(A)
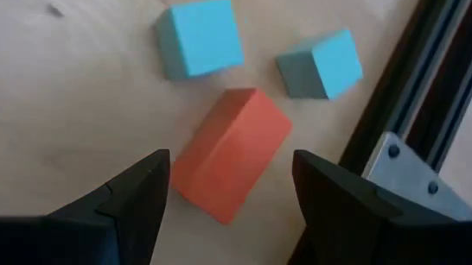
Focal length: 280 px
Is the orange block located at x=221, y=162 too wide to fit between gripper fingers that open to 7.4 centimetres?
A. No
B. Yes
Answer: A. No
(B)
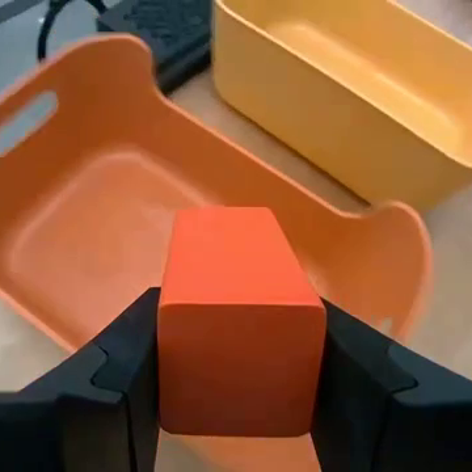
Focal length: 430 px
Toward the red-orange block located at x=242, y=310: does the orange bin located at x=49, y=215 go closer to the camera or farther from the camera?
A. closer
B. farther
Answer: A. closer
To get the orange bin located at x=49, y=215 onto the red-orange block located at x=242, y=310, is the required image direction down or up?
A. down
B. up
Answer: A. down
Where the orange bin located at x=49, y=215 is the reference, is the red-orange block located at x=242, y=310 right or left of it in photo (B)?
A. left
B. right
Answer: B. right
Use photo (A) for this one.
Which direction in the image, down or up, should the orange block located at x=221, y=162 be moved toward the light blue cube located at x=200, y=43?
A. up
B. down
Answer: A. up
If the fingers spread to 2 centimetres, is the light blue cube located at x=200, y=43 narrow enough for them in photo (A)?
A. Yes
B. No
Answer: B. No
